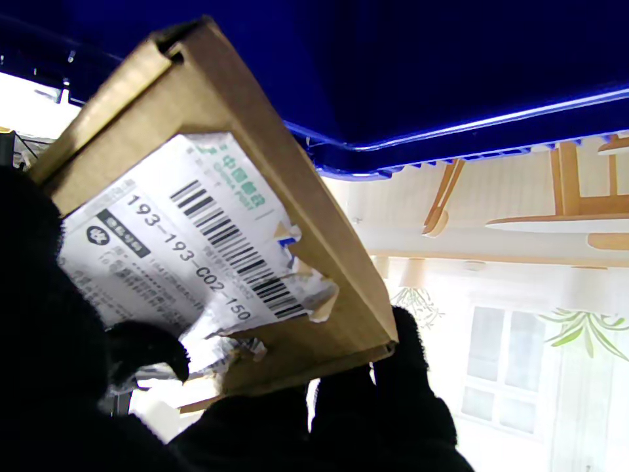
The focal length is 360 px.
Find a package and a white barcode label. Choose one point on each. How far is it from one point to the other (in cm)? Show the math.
Package: pixel (180, 110), depth ≈ 7.4 cm
White barcode label: pixel (177, 259), depth ≈ 9.9 cm
Offset across the image ≈ 3.2 cm
Depth offset = 9.9 − 7.4 = 2.5 cm
Straight-line distance = √(offset across the image² + depth offset²) = √(3.2² + 2.5²) = 4.1 cm
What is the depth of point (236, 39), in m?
0.182
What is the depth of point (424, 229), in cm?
58.4
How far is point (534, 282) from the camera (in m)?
0.463
